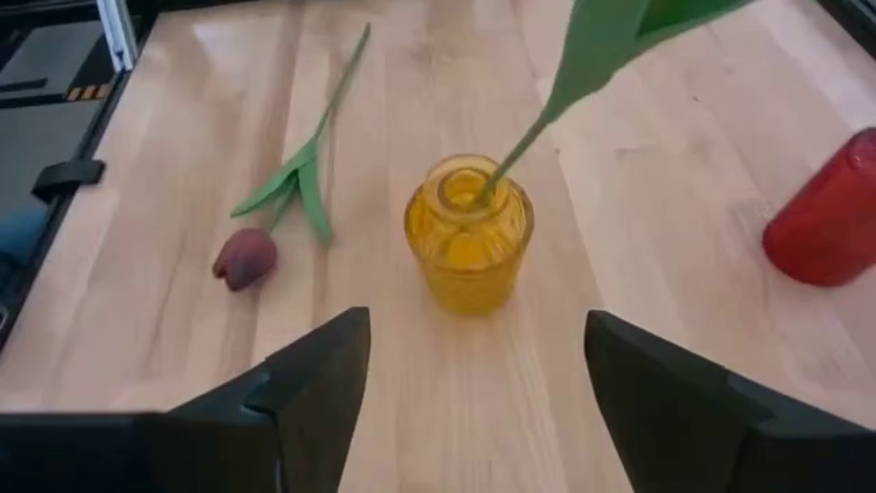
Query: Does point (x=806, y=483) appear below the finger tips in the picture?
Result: yes
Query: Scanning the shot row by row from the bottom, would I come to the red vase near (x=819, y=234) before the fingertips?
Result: no
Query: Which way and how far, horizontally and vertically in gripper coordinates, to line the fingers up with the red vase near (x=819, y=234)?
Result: 21.6 cm right and 2.9 cm down
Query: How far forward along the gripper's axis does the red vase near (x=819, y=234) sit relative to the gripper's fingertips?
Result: around 15.4 cm
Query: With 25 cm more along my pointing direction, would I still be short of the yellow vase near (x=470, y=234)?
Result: no
